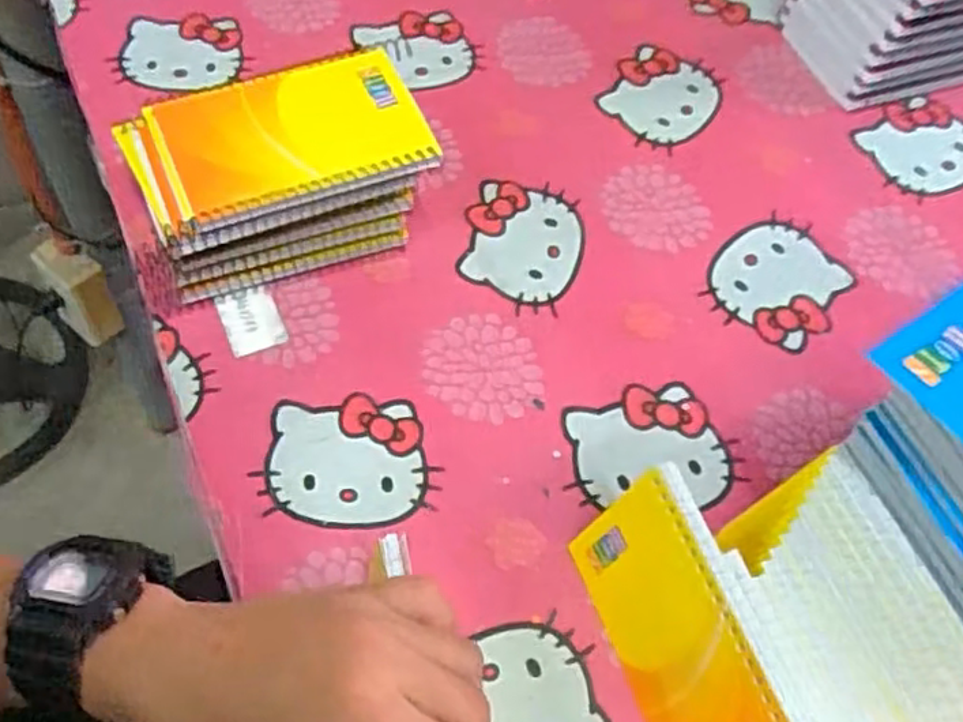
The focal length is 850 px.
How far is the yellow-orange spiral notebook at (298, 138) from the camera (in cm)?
44.4
